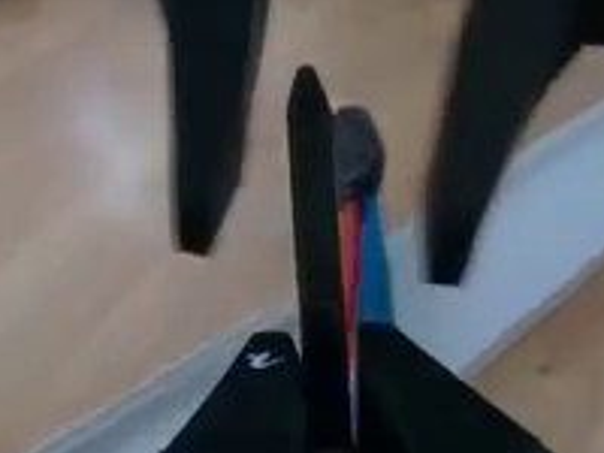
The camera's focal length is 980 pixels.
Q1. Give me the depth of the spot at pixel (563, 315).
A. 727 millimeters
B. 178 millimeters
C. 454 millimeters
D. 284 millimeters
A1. D.

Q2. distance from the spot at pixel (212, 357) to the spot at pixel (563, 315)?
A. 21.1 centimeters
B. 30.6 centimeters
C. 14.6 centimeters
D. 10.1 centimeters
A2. D.

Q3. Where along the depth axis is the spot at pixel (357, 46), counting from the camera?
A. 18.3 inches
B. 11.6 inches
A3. A.

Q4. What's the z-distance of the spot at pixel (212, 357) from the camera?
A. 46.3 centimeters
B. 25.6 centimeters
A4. B.

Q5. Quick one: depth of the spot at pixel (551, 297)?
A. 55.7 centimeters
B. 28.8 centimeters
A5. B.

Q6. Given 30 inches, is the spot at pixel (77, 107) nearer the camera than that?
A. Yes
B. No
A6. A.

